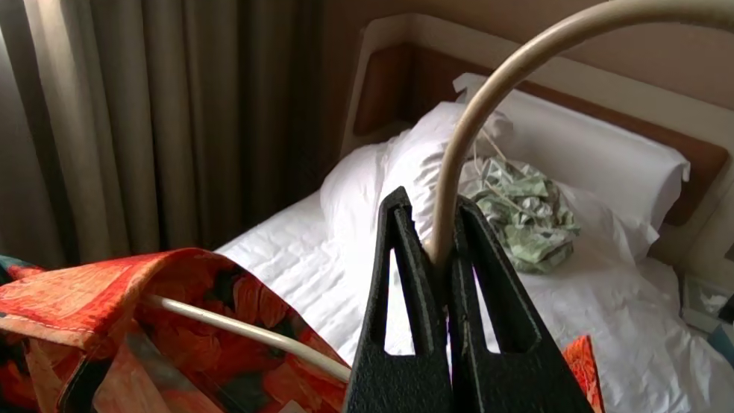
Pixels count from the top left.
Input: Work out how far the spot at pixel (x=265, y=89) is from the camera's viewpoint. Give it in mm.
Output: Roughly 2016 mm
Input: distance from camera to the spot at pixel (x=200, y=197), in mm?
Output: Roughly 1930 mm
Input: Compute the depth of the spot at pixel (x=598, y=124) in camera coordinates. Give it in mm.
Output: Roughly 1409 mm
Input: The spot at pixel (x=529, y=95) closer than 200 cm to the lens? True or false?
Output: True
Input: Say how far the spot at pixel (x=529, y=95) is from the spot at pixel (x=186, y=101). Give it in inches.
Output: Roughly 46.6 in
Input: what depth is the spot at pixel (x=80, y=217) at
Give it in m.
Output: Roughly 1.618 m
